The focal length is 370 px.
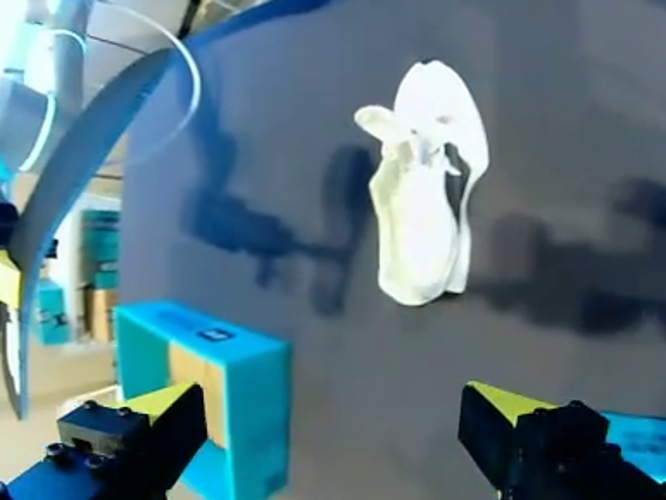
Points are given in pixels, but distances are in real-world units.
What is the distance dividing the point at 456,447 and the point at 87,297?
6.368 feet

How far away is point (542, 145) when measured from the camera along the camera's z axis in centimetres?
36.6

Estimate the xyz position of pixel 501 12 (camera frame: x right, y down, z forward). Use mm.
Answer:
(227, -320, 377)

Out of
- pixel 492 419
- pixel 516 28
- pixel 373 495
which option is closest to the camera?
pixel 492 419

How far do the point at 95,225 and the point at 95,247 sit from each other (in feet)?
0.405

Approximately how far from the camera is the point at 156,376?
2.389ft

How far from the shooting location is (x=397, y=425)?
1.530 feet

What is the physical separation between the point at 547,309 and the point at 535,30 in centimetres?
35.4

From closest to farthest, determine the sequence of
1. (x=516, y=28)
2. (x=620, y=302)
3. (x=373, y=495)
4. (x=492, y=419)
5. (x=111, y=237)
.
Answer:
(x=492, y=419) → (x=620, y=302) → (x=516, y=28) → (x=373, y=495) → (x=111, y=237)

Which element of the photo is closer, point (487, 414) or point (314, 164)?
point (487, 414)

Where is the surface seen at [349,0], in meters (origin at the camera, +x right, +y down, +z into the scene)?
(0.027, -0.415, 0.505)

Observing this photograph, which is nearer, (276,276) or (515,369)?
(515,369)

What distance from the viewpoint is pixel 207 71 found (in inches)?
27.55

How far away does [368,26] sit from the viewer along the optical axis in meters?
0.488

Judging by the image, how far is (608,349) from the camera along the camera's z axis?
0.320 meters

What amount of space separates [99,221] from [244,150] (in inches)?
60.09

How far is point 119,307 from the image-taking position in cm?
64.2

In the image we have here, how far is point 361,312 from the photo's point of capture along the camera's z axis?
0.500 meters

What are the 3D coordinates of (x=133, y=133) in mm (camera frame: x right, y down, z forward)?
(-566, -331, 888)

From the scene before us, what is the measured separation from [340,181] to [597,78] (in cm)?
38.3

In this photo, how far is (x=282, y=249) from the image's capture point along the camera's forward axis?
57.6 cm

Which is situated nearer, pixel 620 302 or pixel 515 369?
pixel 620 302

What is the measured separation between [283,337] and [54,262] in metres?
1.743
